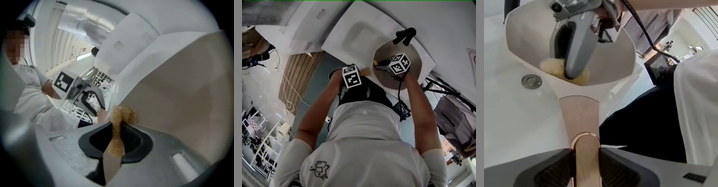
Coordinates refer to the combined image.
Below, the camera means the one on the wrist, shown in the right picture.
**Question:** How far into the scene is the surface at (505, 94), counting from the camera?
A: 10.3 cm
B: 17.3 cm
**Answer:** B: 17.3 cm

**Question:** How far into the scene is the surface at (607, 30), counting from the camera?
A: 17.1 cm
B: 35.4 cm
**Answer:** A: 17.1 cm

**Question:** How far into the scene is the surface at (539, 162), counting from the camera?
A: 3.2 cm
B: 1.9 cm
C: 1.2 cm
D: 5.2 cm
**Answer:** D: 5.2 cm

